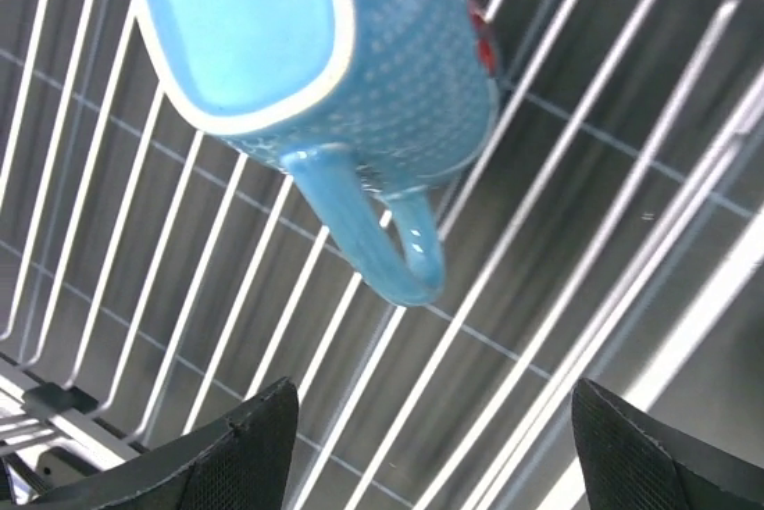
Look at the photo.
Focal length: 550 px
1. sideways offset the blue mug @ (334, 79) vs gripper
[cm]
2.0 centimeters left.
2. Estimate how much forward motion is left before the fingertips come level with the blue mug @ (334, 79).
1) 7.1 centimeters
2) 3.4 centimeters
2) 3.4 centimeters
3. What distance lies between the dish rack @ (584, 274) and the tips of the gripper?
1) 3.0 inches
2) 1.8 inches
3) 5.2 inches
3) 5.2 inches
